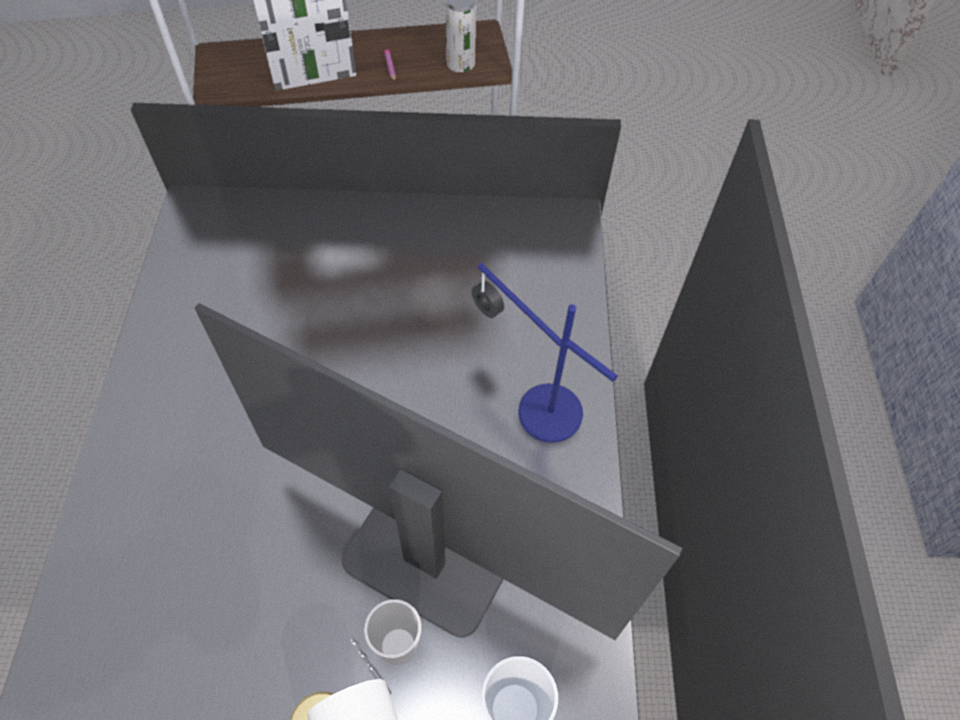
Camera distance of the monitor at (x=439, y=499)? Measure in mm.
=> roughly 892 mm
Camera distance of the spot at (x=379, y=520)? Measure in mm.
=> roughly 1146 mm
Let me know the depth of the cup at (x=393, y=631). Measure in mm.
=> roughly 1068 mm
